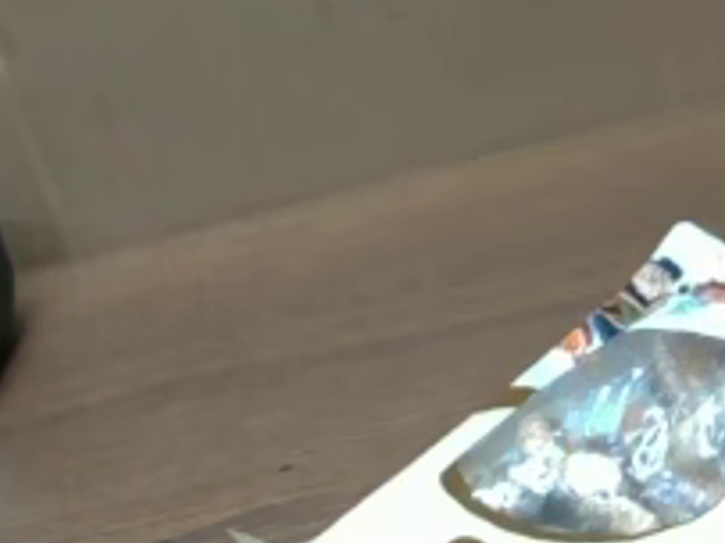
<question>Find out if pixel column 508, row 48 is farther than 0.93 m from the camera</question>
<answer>No.</answer>
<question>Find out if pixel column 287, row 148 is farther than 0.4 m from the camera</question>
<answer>Yes.</answer>
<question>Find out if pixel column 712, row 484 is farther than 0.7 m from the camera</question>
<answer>No.</answer>
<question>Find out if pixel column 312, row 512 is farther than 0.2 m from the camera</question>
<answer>Yes.</answer>
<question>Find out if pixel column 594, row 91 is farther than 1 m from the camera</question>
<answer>No.</answer>
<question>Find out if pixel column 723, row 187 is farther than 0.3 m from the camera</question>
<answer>Yes.</answer>
